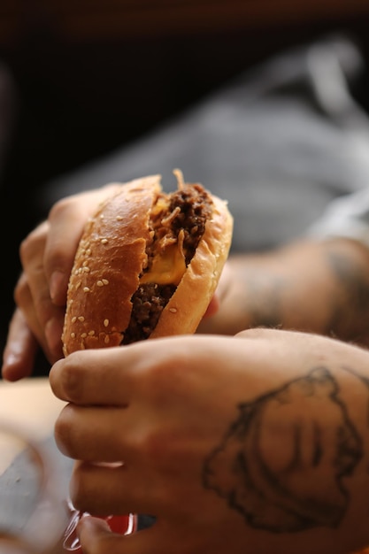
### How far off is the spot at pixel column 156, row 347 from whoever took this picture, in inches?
13.7 inches

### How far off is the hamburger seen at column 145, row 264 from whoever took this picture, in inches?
16.3 inches

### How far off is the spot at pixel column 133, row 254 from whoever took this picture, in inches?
16.1 inches

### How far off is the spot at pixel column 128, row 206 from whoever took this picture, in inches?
16.8 inches

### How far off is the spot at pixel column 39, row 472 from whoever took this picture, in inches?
17.1 inches

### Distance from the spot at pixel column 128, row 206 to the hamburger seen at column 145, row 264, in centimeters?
3.1 centimeters

